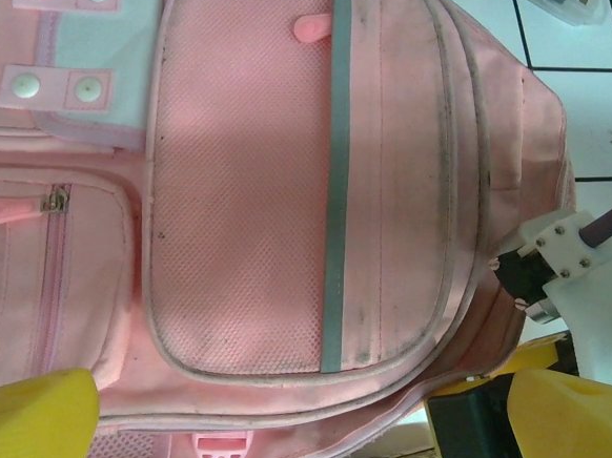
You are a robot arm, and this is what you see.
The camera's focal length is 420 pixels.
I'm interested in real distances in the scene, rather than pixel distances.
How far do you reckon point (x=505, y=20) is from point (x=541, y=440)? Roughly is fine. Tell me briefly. Somewhere around 378 millimeters.
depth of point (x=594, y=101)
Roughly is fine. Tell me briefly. Roughly 360 millimeters.
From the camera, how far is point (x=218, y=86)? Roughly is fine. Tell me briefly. Roughly 210 millimeters.
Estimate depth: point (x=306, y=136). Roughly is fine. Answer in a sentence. Its depth is about 212 millimeters.
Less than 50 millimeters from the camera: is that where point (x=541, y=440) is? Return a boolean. false
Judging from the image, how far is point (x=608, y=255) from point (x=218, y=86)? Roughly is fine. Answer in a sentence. I'd say 191 millimeters.
